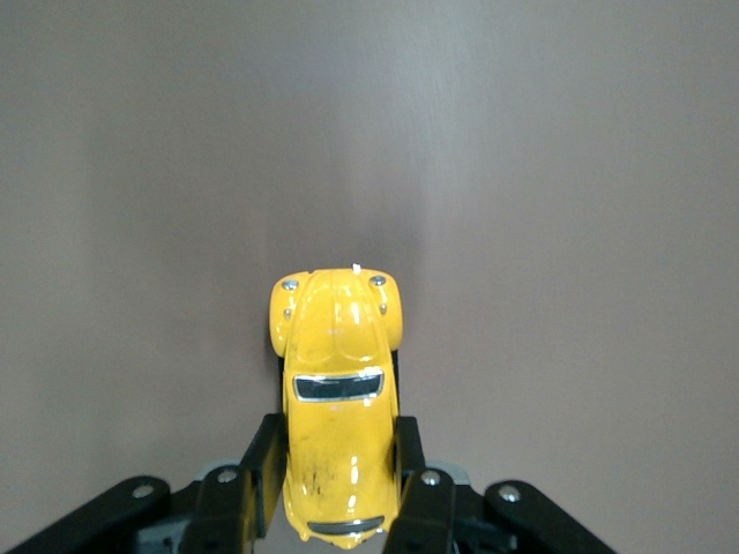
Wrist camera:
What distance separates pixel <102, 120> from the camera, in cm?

18.5 centimetres

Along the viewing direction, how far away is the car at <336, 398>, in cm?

14.2 centimetres

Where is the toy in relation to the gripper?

Between its two jaws

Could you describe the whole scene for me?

A glossy yellow toy car with rounded fenders and dark windows is seen from above, with black gripper fingers on either side of it. The background is a smooth, plain grey surface with a soft patch of light and some faint shadows. Nothing else is lying around.

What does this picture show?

A shiny yellow toy car sits between the black jaws of a gripper, against a plain grey surface.

